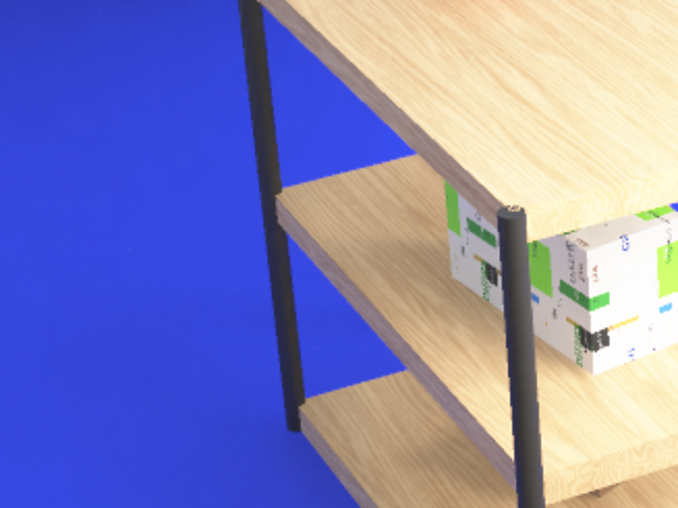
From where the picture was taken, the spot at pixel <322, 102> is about 6.8 feet away.
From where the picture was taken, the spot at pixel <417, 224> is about 5.0 feet away.
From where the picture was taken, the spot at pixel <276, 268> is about 5.3 feet away.
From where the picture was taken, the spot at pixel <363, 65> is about 4.6 feet away.
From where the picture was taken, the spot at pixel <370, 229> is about 5.0 feet away.
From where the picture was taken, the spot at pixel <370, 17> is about 4.7 feet away.
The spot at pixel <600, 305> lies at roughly 4.5 feet from the camera.
